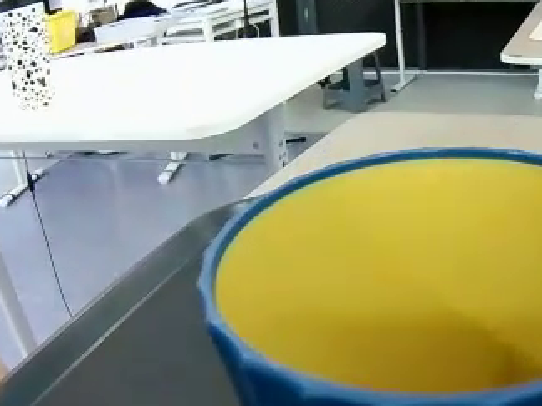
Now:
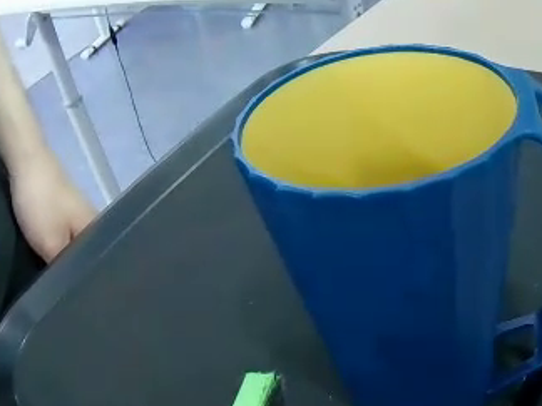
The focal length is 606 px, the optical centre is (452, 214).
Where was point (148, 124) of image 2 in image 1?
[64, 278]
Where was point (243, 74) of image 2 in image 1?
[161, 230]
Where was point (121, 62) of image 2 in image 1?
[38, 212]
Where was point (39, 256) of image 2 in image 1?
out of view
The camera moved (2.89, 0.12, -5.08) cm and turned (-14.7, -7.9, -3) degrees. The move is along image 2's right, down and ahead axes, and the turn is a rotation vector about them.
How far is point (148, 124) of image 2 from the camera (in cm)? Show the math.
In image 1: (64, 278)
Lens distortion: too large to triangulate
Depth by eye ≈ 220.2 cm
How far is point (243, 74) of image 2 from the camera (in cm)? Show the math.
In image 1: (161, 230)
Lens distortion: too large to triangulate
Depth by eye ≈ 246.5 cm
